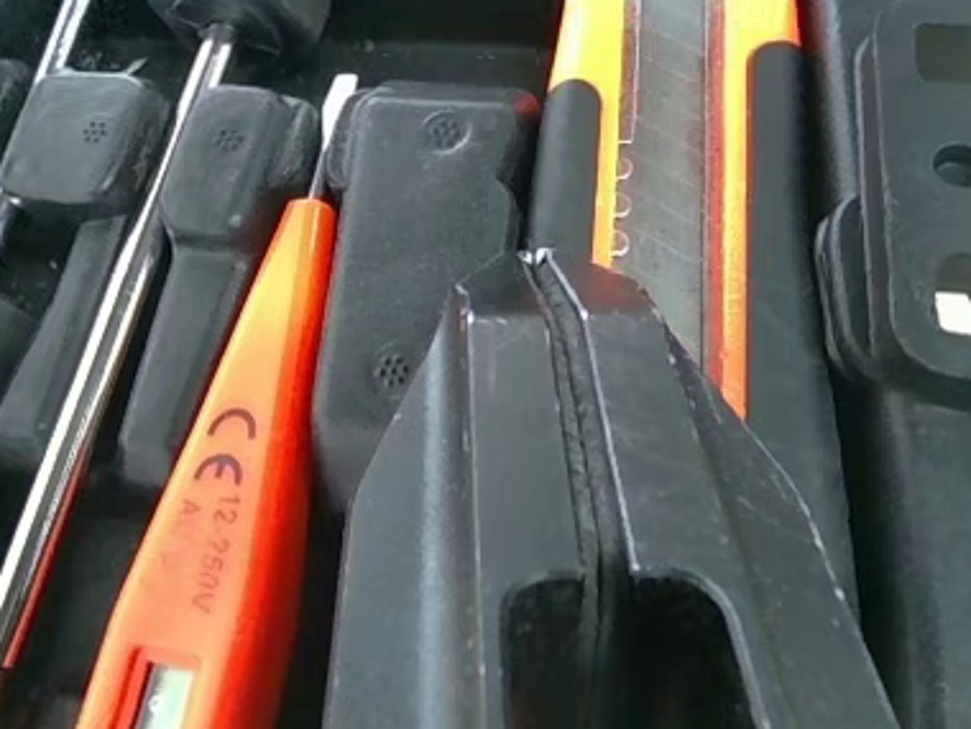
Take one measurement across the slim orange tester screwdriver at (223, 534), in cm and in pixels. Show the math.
Physical size ≈ 1.6 cm
Opposite edges: (154, 513), (305, 560)
Apparent size = √((305 - 154)² + (560 - 513)²) = 158 px
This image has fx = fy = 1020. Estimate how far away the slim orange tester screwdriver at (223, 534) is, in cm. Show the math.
Distance from the camera = focal length · physical size / apparent size = 1020 · 1.6 / 158 = 10.3 cm
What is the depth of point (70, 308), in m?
0.116
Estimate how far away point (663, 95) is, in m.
0.117
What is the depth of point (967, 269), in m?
0.095
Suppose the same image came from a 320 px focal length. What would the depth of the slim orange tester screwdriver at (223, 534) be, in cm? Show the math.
Distance from the camera = focal length · physical size / apparent size = 320 · 1.6 / 158 = 3.2 cm
